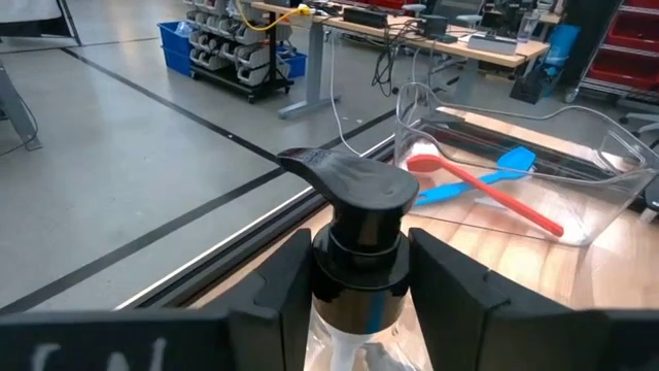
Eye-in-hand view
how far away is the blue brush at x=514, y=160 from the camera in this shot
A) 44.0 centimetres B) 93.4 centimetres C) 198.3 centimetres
A) 44.0 centimetres
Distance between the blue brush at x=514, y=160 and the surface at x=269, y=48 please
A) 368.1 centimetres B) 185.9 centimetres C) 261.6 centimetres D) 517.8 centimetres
C) 261.6 centimetres
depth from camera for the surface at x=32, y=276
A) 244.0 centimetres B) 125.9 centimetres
B) 125.9 centimetres
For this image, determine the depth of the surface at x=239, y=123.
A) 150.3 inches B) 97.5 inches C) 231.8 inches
B) 97.5 inches
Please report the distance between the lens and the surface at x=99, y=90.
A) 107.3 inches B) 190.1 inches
A) 107.3 inches
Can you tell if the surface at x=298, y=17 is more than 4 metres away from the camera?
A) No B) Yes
A) No
